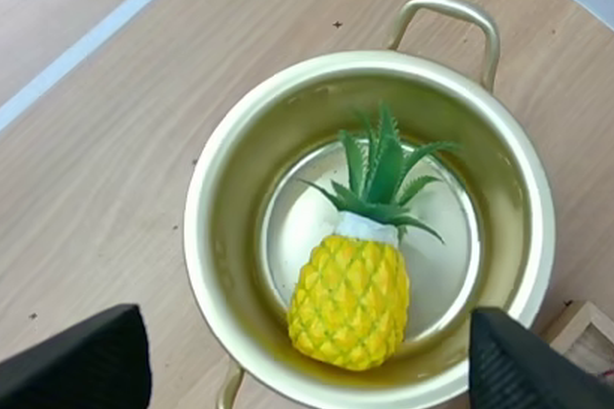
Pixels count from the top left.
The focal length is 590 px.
In this image, would the gold pot at (255, 222) be right or left of the pineapple? left
width of the gold pot at (255, 222) more than 90 millimetres? Answer yes or no. yes
Tell me if the pineapple is up or down from the gold pot at (255, 222) in this photo. down
